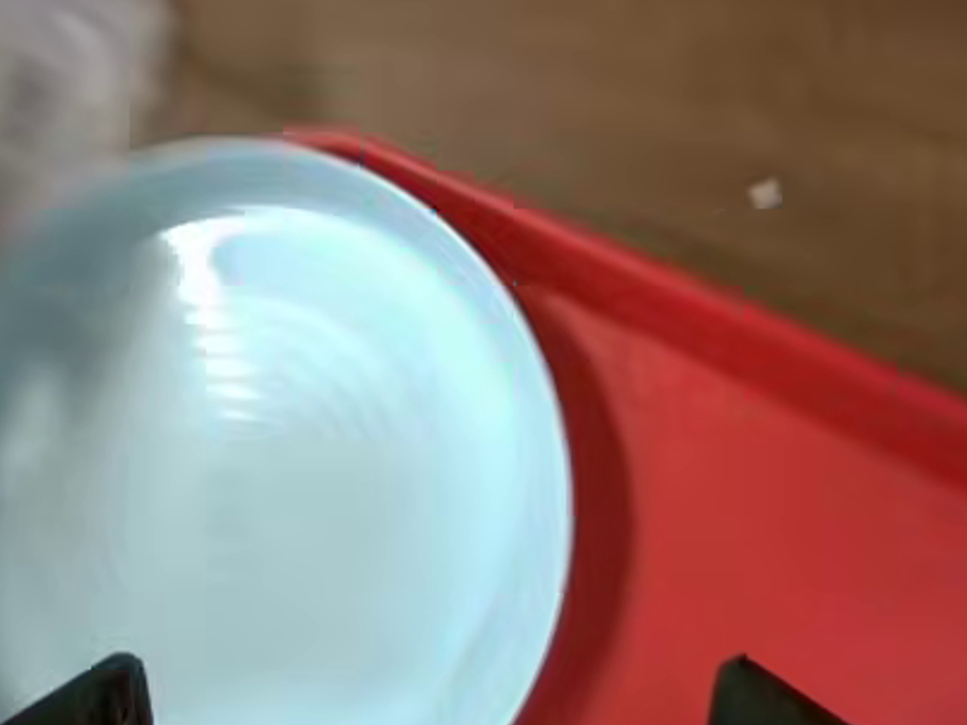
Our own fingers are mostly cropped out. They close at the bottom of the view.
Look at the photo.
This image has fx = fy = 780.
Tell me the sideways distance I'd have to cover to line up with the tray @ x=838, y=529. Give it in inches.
That's 3.8in right.
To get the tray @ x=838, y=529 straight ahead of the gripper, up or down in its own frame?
The gripper should go down.
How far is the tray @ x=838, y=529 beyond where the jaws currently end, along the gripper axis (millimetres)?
82mm.
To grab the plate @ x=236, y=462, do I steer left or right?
Should be left.
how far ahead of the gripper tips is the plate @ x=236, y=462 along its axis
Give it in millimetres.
It's 132mm.
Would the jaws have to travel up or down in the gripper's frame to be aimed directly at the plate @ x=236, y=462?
Go down.
